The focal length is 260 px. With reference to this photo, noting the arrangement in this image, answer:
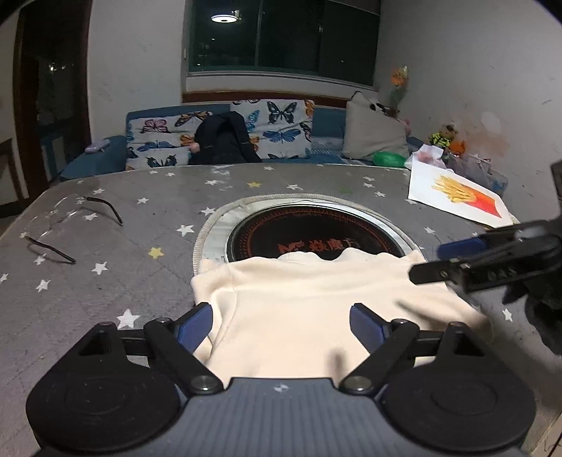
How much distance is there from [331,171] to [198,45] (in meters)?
2.387

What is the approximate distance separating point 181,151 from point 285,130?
28.46 inches

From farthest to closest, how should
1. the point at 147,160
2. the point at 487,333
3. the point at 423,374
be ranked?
the point at 147,160 > the point at 487,333 > the point at 423,374

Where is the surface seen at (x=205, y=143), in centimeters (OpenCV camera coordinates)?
(-41.7, -54.7, 134.1)

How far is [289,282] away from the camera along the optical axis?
0.252m

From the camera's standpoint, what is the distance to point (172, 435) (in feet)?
0.129

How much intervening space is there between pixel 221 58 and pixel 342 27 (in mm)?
1379

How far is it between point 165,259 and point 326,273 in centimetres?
18.4

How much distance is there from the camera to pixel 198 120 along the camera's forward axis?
155.8 centimetres

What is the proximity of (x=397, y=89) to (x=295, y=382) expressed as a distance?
2854 mm

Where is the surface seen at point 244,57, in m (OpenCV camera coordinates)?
(-0.362, -1.840, 2.121)

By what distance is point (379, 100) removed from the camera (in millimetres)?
2482

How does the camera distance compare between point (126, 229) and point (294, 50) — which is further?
point (294, 50)

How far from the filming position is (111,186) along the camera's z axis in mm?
455

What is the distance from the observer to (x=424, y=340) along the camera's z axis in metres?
0.080

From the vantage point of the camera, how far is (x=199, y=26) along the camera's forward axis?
1802 millimetres

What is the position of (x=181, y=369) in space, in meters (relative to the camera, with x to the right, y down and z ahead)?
(-0.028, 0.035, 0.063)

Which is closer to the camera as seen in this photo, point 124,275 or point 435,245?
point 124,275

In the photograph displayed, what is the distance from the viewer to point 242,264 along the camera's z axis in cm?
24.9

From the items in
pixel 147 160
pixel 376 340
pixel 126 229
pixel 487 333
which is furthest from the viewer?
pixel 147 160

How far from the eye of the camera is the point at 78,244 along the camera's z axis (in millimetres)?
291

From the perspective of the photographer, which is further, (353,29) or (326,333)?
(353,29)
